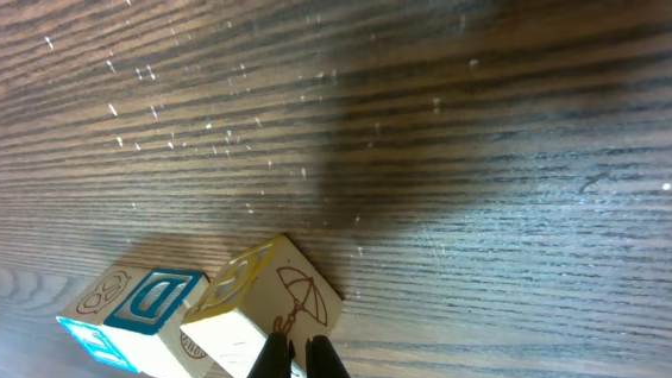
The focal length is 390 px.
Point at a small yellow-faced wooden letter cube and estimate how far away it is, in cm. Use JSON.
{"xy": [269, 295], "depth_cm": 10.3}
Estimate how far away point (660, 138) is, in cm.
6.3
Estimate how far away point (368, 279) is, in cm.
11.2
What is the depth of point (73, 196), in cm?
15.0
